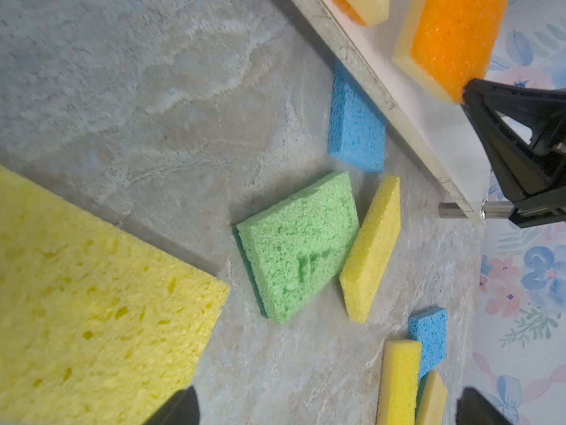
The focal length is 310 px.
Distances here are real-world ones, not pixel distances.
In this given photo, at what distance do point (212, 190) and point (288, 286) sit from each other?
0.078 metres

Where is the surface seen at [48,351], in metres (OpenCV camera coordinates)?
(-0.089, 0.051, 0.135)

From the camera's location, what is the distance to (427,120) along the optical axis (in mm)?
279

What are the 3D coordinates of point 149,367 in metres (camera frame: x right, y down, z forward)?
(-0.063, 0.070, 0.160)

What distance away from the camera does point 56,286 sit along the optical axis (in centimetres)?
13.7

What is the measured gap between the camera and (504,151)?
0.192 meters

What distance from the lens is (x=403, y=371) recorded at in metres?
0.351

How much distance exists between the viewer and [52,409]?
0.135m

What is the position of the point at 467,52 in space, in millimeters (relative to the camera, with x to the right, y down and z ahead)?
(131, -106, 209)

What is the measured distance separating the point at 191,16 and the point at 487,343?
2.745 ft

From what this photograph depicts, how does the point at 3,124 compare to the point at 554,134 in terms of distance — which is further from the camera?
the point at 554,134

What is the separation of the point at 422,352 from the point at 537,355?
437mm

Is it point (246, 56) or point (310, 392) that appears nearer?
point (246, 56)

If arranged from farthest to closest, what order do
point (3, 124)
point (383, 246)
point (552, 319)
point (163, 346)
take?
1. point (552, 319)
2. point (383, 246)
3. point (163, 346)
4. point (3, 124)

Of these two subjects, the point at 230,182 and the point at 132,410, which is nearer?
the point at 132,410

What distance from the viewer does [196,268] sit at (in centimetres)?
17.7

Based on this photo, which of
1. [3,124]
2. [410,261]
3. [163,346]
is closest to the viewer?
[3,124]

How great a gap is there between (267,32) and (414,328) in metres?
0.365

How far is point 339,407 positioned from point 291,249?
0.574 feet

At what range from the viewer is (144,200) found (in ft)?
0.577

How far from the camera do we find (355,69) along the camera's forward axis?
0.211m

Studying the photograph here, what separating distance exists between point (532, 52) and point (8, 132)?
71.8cm

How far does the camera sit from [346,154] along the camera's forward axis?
0.278 metres
